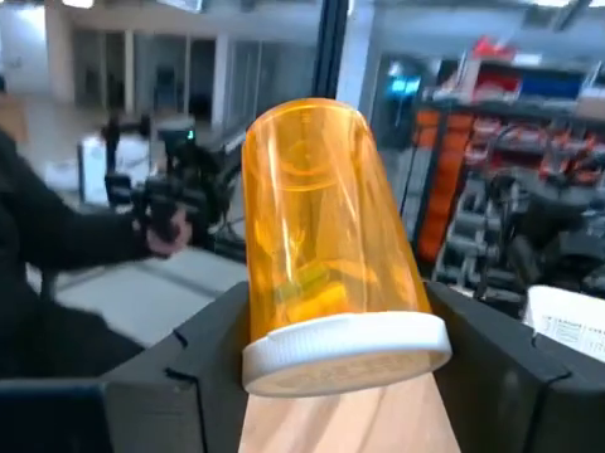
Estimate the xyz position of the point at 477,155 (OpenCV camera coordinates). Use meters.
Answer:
(0.915, -0.373, 2.154)

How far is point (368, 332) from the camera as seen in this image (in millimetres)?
79

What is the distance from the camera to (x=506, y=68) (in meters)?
2.672

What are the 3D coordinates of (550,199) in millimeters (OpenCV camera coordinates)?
(303, -33, 501)

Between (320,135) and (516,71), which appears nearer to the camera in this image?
(320,135)

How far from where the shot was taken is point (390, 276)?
0.090 meters

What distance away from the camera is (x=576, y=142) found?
1.838 meters

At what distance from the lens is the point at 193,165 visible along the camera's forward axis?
75.1 centimetres

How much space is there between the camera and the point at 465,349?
0.261ft

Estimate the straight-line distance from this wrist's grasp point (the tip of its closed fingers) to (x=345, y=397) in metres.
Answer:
0.454

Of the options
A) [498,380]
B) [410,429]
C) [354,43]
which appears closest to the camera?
[498,380]

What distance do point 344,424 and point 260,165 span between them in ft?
1.457

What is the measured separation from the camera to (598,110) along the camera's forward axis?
5.696 feet

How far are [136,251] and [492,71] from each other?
2.672 metres

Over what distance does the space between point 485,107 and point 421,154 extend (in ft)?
1.609

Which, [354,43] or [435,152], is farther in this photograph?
[354,43]

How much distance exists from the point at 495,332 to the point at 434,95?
2.494 meters

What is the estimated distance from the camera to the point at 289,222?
0.321ft

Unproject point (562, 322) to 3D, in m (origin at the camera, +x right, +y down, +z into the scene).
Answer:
(0.230, 0.085, 0.362)

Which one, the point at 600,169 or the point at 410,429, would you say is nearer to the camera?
the point at 410,429

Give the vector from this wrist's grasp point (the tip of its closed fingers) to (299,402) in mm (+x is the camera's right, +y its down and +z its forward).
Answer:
(-13, 195, 388)

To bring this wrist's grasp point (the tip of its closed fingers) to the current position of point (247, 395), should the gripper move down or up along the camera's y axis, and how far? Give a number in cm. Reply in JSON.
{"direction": "down", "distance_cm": 2.0}

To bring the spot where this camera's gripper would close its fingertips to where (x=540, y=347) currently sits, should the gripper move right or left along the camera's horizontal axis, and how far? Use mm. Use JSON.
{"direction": "right", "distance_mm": 30}

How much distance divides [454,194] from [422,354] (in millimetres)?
2446

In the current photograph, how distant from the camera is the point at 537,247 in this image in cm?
52.3

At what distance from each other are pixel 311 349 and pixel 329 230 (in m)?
0.028

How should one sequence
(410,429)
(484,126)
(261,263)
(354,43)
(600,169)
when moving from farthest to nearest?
(354,43)
(484,126)
(600,169)
(410,429)
(261,263)
